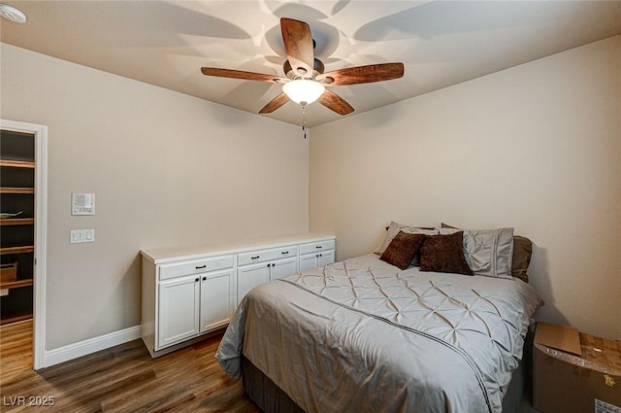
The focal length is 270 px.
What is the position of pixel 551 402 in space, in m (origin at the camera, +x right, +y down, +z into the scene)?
(1.54, 1.25, 1.70)

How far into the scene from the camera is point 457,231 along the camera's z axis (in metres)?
2.55

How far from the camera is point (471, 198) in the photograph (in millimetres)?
2709

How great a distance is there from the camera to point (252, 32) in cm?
193

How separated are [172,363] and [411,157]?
10.5ft

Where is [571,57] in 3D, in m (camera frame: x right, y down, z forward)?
(2.12, -1.21, 2.16)

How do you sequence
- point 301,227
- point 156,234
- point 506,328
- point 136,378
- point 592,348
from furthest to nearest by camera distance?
point 301,227, point 156,234, point 136,378, point 592,348, point 506,328

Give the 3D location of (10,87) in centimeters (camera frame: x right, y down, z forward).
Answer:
(-239, -94, 212)

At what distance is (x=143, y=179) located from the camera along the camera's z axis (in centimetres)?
275

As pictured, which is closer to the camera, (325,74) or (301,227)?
(325,74)

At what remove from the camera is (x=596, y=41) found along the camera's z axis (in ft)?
6.75

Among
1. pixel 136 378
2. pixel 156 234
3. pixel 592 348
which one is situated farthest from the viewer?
pixel 156 234

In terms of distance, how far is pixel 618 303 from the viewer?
1.99m

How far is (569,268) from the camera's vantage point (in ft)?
7.14

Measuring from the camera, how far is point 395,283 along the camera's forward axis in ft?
6.70

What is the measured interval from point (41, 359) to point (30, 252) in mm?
1936

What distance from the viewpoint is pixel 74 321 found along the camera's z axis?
239cm

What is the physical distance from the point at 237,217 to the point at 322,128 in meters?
1.89

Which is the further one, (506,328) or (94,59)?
(94,59)

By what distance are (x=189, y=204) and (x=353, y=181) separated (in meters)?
2.15

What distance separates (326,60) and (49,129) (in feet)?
8.00

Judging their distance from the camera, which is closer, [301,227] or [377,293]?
[377,293]

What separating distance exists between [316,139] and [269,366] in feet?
11.0
